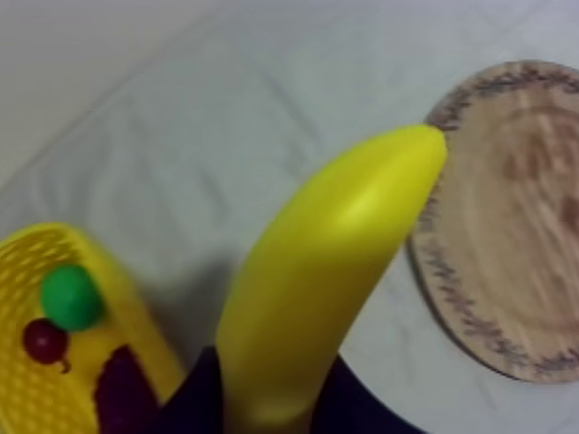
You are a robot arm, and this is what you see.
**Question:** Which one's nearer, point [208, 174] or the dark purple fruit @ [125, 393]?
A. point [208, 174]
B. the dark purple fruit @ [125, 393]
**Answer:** B.

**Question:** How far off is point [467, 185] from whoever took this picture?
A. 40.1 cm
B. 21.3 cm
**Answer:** A.

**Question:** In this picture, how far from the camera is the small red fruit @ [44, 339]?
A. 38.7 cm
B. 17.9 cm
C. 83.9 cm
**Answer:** A.

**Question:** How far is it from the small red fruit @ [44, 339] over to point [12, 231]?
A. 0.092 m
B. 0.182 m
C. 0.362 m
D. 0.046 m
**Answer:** B.

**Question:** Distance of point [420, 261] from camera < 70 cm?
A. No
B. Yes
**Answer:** B.

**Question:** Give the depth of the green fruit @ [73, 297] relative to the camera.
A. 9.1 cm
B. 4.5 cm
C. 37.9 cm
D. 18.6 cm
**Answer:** C.

